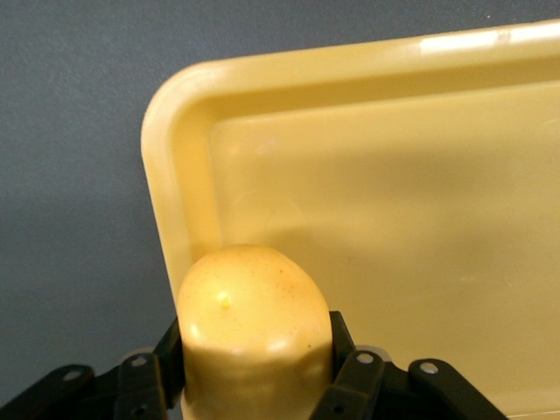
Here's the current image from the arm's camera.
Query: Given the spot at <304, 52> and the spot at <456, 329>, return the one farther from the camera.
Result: The spot at <456, 329>.
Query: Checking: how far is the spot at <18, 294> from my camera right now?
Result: 20 cm.
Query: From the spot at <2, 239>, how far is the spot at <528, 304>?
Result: 32 cm.
